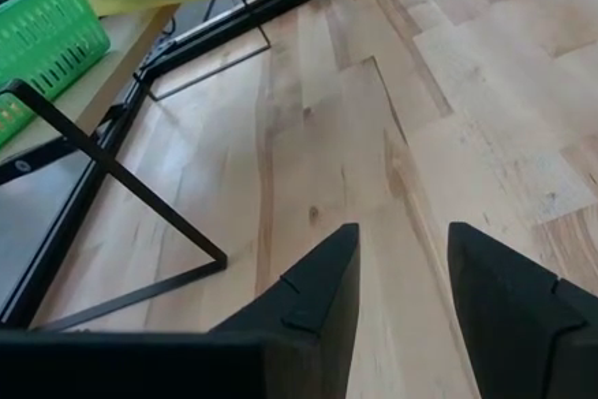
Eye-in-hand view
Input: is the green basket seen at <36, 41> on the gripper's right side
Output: Nope.
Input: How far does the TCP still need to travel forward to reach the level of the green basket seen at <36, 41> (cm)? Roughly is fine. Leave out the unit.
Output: 19
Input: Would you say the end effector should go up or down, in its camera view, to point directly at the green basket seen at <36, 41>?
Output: up
